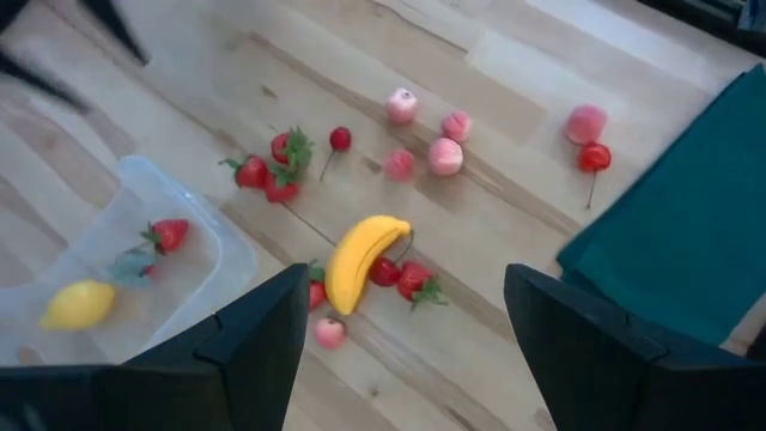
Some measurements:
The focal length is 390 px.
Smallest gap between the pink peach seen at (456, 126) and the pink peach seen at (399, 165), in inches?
1.3 inches.
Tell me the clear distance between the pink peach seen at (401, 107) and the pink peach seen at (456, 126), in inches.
1.1 inches.
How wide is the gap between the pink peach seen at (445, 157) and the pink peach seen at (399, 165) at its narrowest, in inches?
0.6 inches.
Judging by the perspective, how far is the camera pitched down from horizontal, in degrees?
75°.
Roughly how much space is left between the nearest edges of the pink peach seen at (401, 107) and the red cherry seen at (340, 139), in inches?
1.6 inches.
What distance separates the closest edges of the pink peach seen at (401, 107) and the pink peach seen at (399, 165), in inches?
1.2 inches.
